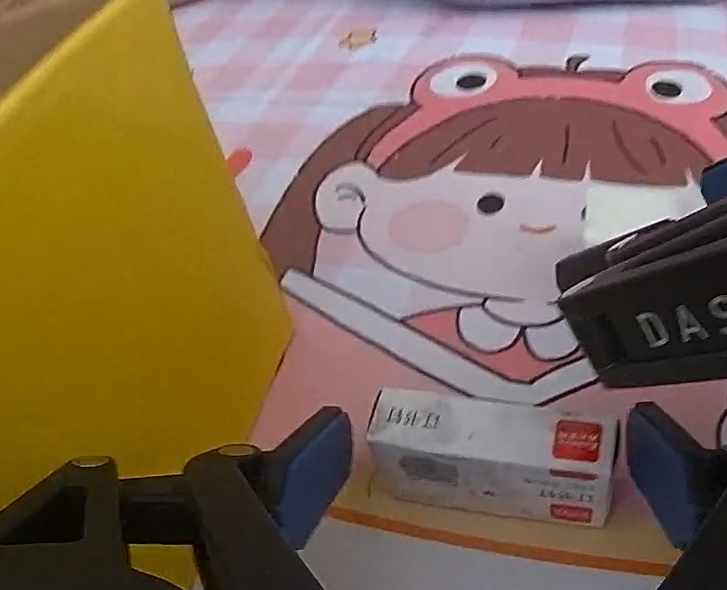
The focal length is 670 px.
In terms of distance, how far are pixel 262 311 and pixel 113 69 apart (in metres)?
0.086

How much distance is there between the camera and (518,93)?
273mm

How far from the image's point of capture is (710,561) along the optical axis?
0.064m

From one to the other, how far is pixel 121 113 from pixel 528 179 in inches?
6.11

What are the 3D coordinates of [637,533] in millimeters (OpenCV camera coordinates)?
(64, 59, 145)

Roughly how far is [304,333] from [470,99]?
0.132 metres

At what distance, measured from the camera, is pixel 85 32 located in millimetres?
114

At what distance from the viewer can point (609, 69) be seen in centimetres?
27.3

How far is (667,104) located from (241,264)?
18.6cm

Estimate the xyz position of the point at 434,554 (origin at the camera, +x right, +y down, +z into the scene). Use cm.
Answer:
(1.5, 6.4, 15.5)

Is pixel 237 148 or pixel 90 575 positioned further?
pixel 237 148

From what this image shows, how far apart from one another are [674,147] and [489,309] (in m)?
0.103

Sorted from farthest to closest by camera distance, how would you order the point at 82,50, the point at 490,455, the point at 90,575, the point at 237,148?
the point at 237,148, the point at 490,455, the point at 82,50, the point at 90,575

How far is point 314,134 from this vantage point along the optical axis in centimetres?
28.3

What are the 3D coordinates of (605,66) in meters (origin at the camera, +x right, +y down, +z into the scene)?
(0.106, -0.103, 0.275)

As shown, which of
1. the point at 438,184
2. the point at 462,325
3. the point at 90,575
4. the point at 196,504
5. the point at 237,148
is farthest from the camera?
the point at 237,148

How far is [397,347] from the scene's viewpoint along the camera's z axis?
200 millimetres

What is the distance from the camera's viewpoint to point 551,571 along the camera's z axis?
0.145 meters

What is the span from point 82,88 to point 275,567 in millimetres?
91

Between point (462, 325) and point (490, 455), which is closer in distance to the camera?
point (490, 455)

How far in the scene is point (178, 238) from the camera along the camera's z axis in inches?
5.92

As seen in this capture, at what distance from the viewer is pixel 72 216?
0.118m

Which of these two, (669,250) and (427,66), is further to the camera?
(427,66)
